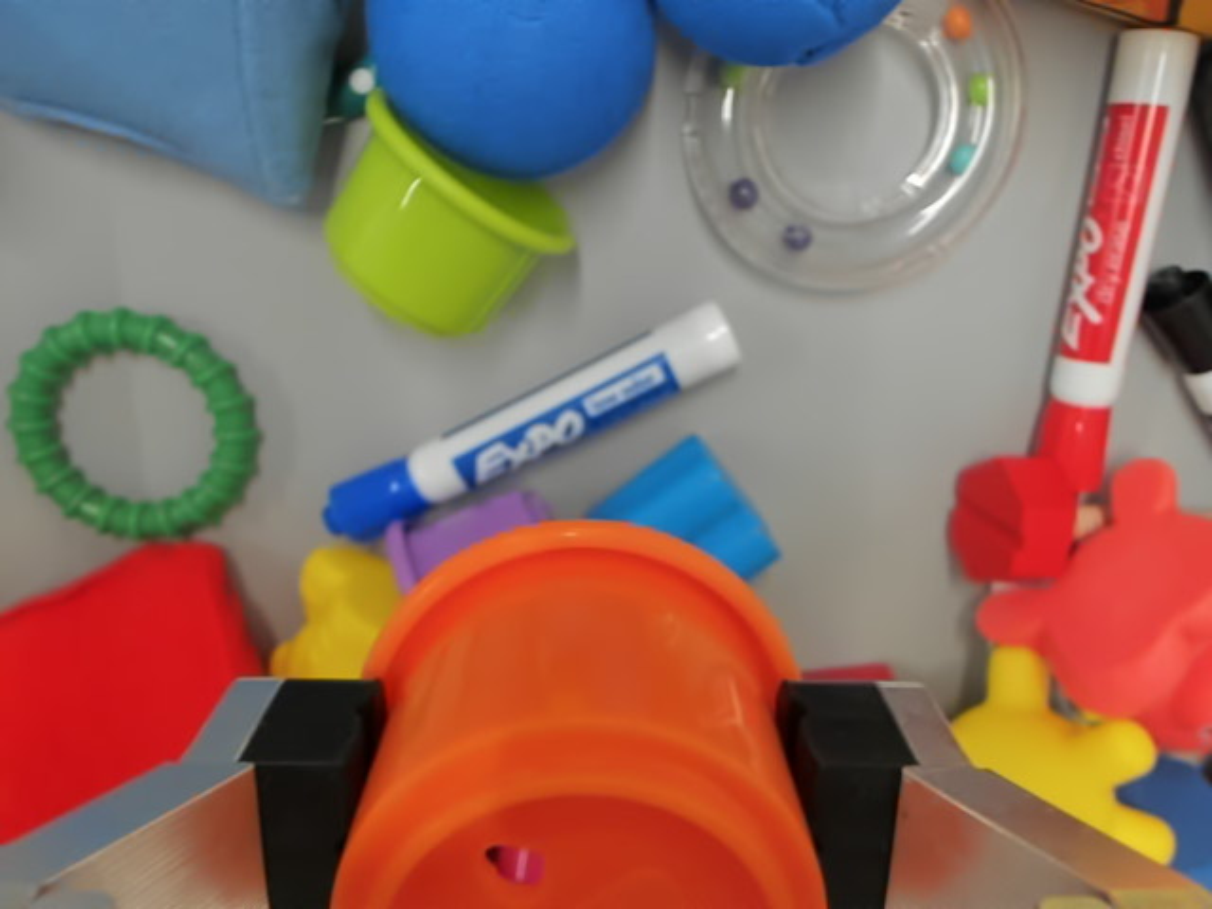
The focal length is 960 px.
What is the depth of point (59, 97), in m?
0.218
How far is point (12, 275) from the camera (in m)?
0.253
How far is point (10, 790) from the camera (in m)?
0.235
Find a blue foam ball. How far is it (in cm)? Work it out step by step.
Pixel: (519, 86)
Opposite edges: (385, 89), (646, 89)
Apparent size = 646 − 385 = 261 px
Physical size ≈ 5.6 cm
Distance = focal length × physical size / apparent size = 960 × 5.6 / 261 = 20.6 cm
